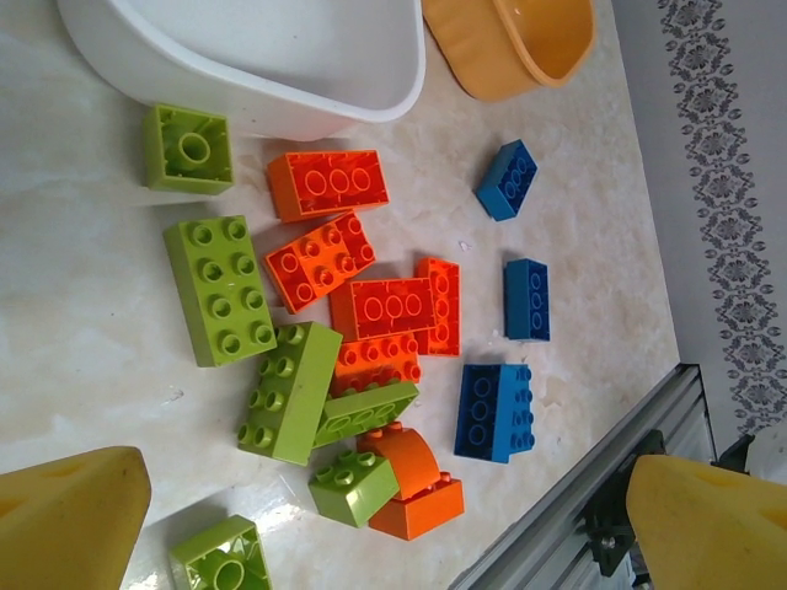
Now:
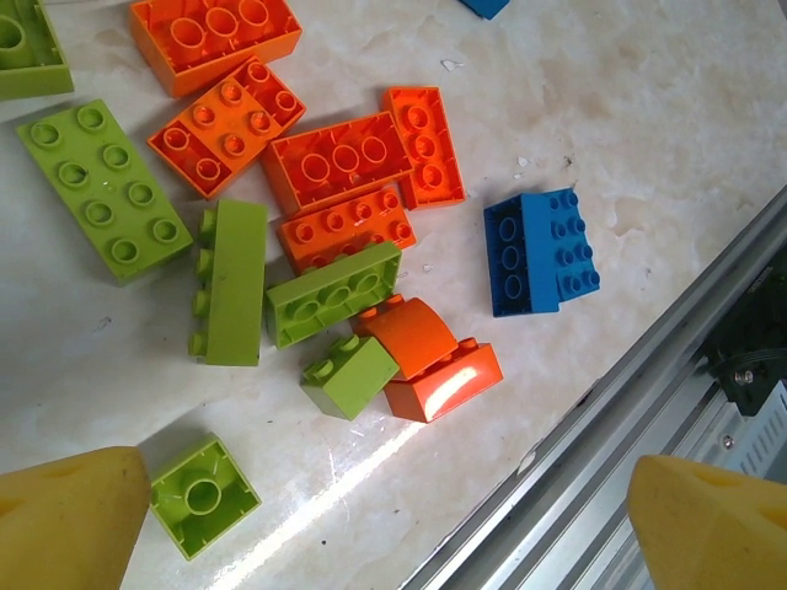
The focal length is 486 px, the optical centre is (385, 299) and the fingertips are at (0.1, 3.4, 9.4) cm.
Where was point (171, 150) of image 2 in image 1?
[283, 270]
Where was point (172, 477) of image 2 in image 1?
[212, 555]
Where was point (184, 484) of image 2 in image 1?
[219, 562]
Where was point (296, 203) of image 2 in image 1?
[355, 334]
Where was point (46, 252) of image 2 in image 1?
[151, 322]
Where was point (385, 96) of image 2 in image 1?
[423, 261]
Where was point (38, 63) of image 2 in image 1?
[213, 177]
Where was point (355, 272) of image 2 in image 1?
[387, 402]
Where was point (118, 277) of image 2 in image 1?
[216, 363]
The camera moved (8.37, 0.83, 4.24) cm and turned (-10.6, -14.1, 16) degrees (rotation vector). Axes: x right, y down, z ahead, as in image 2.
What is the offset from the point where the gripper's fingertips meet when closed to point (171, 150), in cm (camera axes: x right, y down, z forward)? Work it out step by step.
Same point in image 1: (283, 270)
Lens distortion: small
Without the rotation = (283, 270) rotated by (10.6, 14.1, -16) degrees = (385, 193)
Parallax in x = 385 − 171 = 214 px
Pixels from centre = 385 − 385 = 0 px
Depth = (focal length × move right − pixels from centre × move ahead) ÷ parallax = (486 × 8.37 − 0 × 4.24) ÷ 214 = (4067.82 − 0) ÷ 214 = 4067.82 ÷ 214 = 19.0 cm
Right of the camera = (x − centre x) × depth ÷ focal length = (171 − 385) × 19.0 ÷ 486 = -8.4 cm
Down from the camera = (y − centre y) × depth ÷ focal length = (150 − 299) × 19.0 ÷ 486 = -5.8 cm
From the fingertips = (right, down, depth) − fingertips = (-8.4, -5.8, 19.0) − (0.1, 3.4, 9.4) = (-8.5, -9.2, 9.6) cm
Would the fingertips close on that exact spot? no
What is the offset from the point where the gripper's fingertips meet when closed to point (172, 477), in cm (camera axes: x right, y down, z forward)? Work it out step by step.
Same point in image 1: (212, 555)
Lens distortion: small
Without the rotation = (212, 555) rotated by (10.6, 14.1, -16) degrees = (401, 460)
Parallax in x = 401 − 172 = 229 px
Pixels from centre = 401 − 385 = 16 px
Depth = (focal length × move right − pixels from centre × move ahead) ÷ parallax = (486 × 8.37 − 16 × 4.24) ÷ 229 = (4067.82 − 67.84) ÷ 229 = 3999.98 ÷ 229 = 17.5 cm
Right of the camera = (x − centre x) × depth ÷ focal length = (172 − 385) × 17.5 ÷ 486 = -7.7 cm
Down from the camera = (y − centre y) × depth ÷ focal length = (477 − 299) × 17.5 ÷ 486 = 6.4 cm
From the fingertips = (right, down, depth) − fingertips = (-7.7, 6.4, 17.5) − (0.1, 3.4, 9.4) = (-7.8, 3.0, 8.1) cm
Would the fingertips close on that exact spot? no
